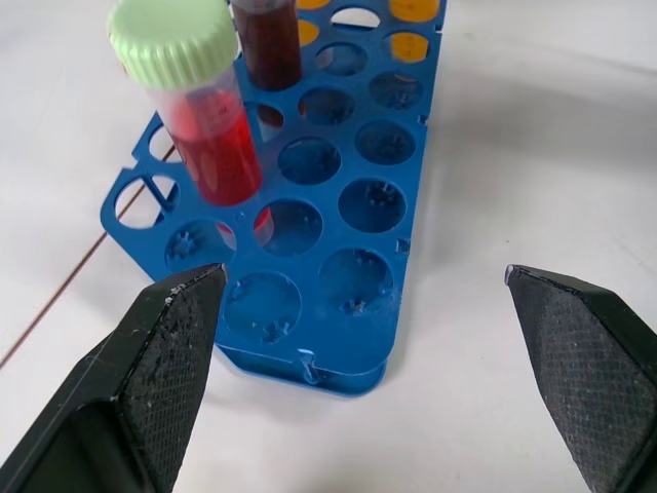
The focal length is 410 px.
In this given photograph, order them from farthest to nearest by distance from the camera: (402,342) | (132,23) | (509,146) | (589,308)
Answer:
(509,146) → (402,342) → (132,23) → (589,308)

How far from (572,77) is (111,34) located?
0.893ft

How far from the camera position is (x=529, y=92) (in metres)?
0.258

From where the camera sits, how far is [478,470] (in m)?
0.163

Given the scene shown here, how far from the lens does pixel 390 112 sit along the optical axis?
0.193 m

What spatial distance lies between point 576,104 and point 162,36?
0.248 m

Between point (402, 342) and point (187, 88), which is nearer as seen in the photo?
point (187, 88)

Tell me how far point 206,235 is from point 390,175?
88 millimetres

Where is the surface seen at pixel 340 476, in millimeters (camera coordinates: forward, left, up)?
(164, -5, -93)

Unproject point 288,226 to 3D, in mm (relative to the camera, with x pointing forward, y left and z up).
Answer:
(189, 18, 10)

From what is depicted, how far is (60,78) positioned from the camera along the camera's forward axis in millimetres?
287

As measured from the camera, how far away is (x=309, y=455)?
16.8 cm

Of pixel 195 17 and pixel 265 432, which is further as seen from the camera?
pixel 265 432

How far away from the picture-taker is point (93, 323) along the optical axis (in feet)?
0.661

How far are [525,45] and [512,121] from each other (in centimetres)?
7.5

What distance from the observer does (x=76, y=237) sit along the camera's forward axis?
8.78 inches

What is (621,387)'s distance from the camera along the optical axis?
0.063 meters
